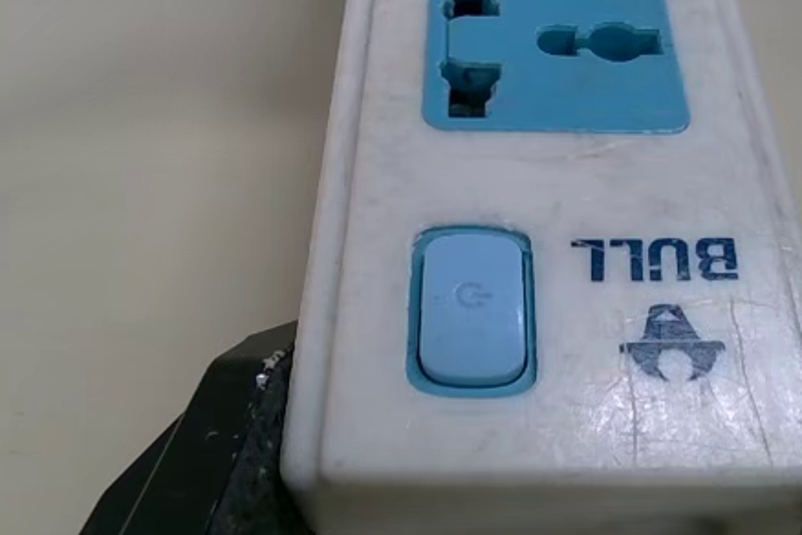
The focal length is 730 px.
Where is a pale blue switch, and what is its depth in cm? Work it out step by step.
Location: (473, 312)
Opposite edges: (422, 308), (526, 308)
Apparent size = 526 - 422 = 104 px
Real size ≈ 1.1 cm
Depth = focal length * real size / apparent size = 730 * 1.1 / 104 = 7.7 cm
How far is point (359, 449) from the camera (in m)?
0.07
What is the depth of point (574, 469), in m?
0.07
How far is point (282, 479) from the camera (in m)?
0.07
